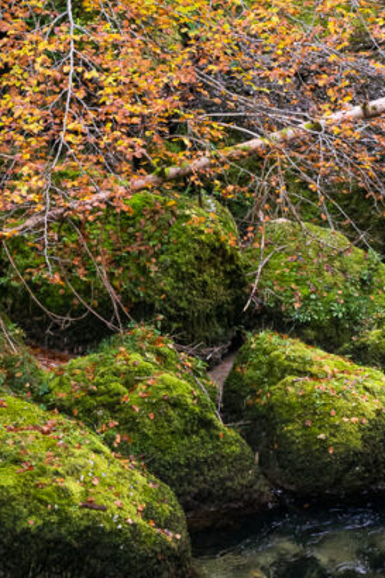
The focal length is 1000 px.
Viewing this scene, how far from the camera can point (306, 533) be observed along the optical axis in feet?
25.1

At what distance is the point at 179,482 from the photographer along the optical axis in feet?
25.5

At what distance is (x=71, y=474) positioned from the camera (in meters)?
6.97

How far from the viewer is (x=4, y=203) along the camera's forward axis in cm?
731

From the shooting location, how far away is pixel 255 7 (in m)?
9.25

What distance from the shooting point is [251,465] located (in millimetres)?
8047

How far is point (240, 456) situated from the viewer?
8.01 metres

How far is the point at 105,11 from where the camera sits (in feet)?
22.7

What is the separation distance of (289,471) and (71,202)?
9.55 ft

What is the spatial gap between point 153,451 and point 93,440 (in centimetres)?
56

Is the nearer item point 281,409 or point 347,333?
point 281,409

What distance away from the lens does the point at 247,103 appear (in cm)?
838

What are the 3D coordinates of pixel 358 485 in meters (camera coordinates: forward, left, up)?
(8.07, -1.33, -1.56)

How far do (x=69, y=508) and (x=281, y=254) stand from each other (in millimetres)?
4308

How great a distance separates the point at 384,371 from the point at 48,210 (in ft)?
14.3

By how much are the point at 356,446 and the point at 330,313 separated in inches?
82.5

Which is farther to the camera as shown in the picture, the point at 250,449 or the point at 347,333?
the point at 347,333

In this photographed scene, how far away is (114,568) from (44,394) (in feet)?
5.95

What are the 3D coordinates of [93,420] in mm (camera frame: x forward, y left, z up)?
(7927, 765, -1017)

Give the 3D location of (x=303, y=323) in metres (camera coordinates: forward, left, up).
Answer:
(9.76, -1.09, -0.33)
